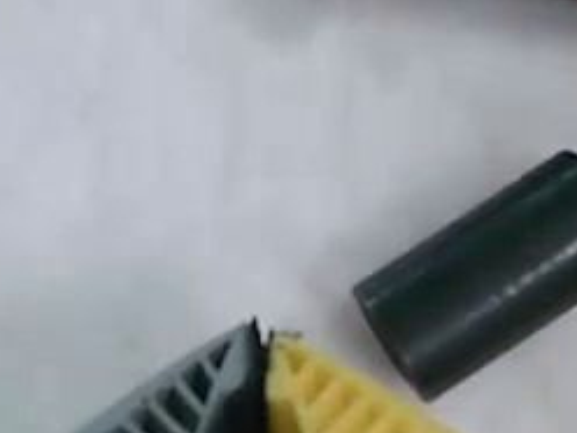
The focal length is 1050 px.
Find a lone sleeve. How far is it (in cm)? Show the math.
Location: (499, 273)
Edge pixels: (464, 216), (537, 329)
Apparent size = √((537 − 464)² + (329 − 216)²) = 135 px
Physical size ≈ 1.8 cm
Depth = focal length × physical size / apparent size = 1050 × 1.8 / 135 = 14.0 cm
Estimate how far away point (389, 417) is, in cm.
11.2
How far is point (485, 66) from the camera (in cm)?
14.6
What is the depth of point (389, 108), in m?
0.149
